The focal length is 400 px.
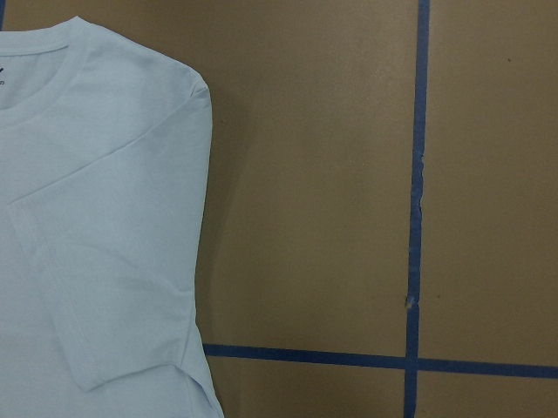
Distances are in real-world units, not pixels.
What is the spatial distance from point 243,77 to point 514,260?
0.929 ft

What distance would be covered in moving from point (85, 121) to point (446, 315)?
36.2 cm

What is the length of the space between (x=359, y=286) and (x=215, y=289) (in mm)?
124

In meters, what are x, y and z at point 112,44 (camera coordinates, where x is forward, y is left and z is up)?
(0.374, 0.155, 0.152)

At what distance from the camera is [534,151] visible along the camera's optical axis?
34.4 cm

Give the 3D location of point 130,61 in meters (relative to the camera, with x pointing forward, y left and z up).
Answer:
(0.373, 0.138, 0.136)

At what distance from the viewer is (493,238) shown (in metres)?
0.340

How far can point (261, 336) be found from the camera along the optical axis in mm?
345

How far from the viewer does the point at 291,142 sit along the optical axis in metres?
0.358

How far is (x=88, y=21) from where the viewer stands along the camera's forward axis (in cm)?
38.0

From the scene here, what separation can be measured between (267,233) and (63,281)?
18.6cm

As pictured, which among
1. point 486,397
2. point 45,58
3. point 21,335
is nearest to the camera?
point 486,397

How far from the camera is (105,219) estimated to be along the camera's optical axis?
1.182ft

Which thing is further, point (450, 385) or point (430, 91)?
point (430, 91)

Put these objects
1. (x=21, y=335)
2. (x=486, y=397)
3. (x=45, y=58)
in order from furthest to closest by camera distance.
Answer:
(x=45, y=58)
(x=21, y=335)
(x=486, y=397)

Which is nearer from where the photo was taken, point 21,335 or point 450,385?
point 450,385

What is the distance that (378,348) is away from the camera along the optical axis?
1.110ft

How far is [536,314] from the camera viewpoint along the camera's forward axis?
0.333 metres

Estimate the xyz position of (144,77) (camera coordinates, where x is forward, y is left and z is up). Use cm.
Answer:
(37.1, 12.5, 12.0)

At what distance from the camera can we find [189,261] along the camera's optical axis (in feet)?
1.159

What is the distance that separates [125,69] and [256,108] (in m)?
0.128

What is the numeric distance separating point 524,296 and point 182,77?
1.156ft
